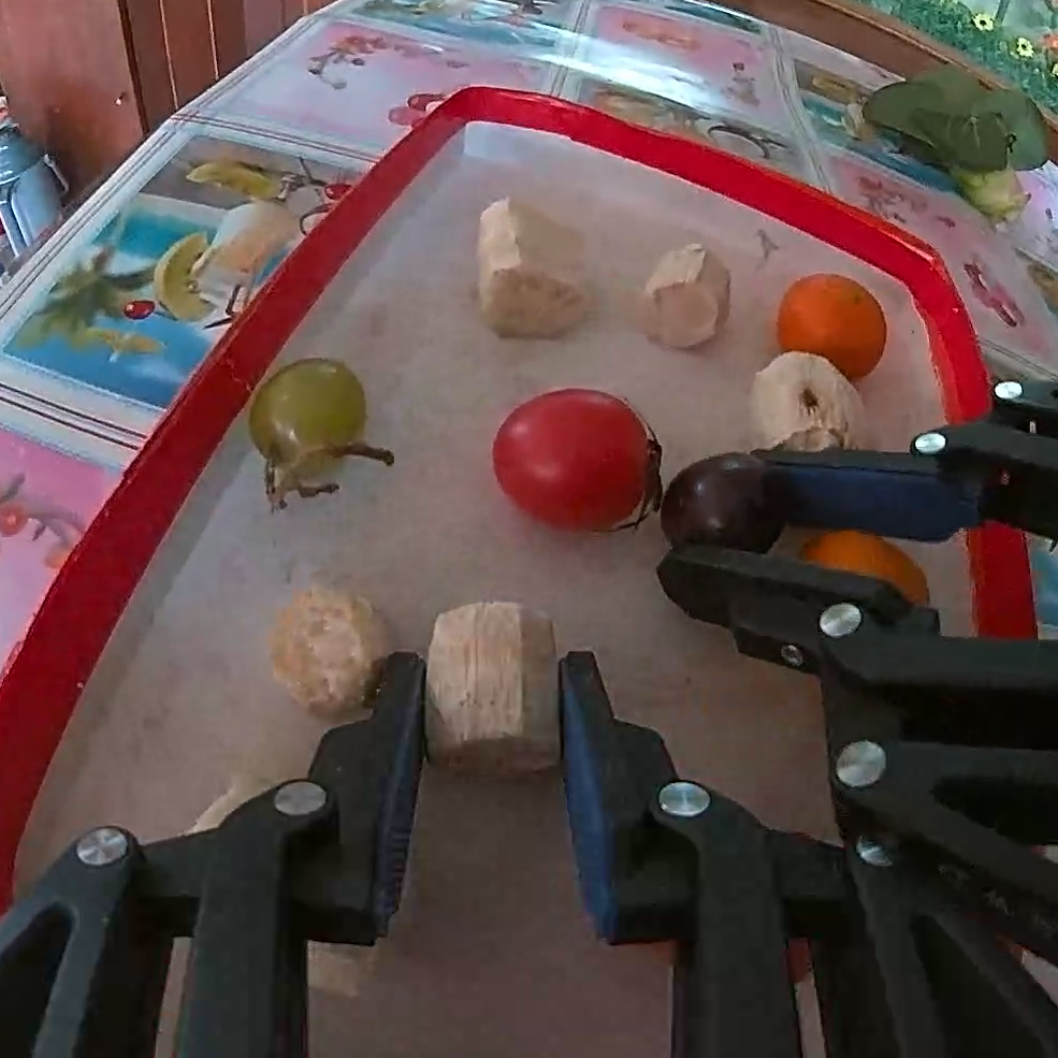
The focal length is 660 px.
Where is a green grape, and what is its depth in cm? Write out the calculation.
Position in the image: (307, 410)
Opposite edges: (282, 365), (336, 489)
Size in pixels = sqrt((336 - 282)**2 + (489 - 365)**2) = 135 px
Physical size ~ 3.0 cm
Distance from the camera = focal length * physical size / size in pixels = 660 * 3.0 / 135 = 14.7 cm
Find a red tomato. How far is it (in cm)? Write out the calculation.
Position in the image: (574, 459)
Opposite edges: (492, 460), (662, 460)
Size in pixels = 662 - 492 = 170 px
Physical size ~ 3.6 cm
Distance from the camera = focal length * physical size / size in pixels = 660 * 3.6 / 170 = 14.0 cm
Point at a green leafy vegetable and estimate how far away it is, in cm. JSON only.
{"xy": [960, 124], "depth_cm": 28.3}
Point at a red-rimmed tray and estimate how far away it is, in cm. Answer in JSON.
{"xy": [155, 494], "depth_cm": 12.2}
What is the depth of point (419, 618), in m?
0.134
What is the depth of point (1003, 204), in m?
0.288
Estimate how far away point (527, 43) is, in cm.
31.3
